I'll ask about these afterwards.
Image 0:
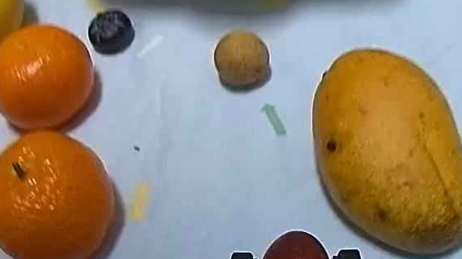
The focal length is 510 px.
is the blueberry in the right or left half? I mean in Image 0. left
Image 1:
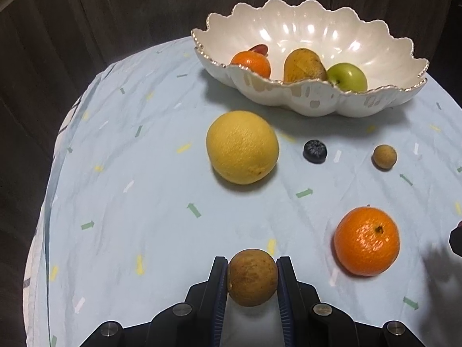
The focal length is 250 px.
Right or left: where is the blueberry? right
